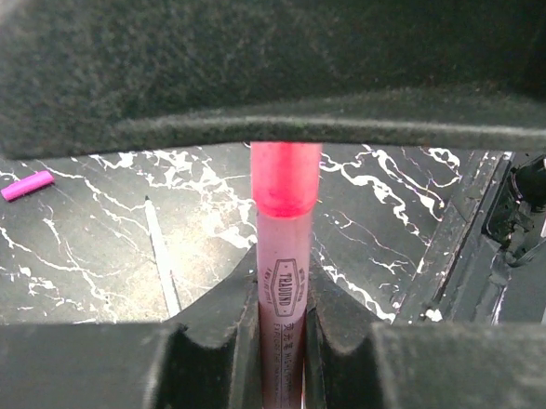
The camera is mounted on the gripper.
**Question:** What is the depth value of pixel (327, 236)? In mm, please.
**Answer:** 427 millimetres.

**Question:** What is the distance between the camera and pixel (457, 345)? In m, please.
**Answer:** 0.032 metres.

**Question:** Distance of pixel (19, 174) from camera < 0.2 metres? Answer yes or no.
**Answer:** No.

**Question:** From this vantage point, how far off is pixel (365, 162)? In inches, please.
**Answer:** 18.7 inches.

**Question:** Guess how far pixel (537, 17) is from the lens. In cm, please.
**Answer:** 5.3 centimetres.

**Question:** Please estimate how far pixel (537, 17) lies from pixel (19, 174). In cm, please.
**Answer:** 42.2 centimetres.

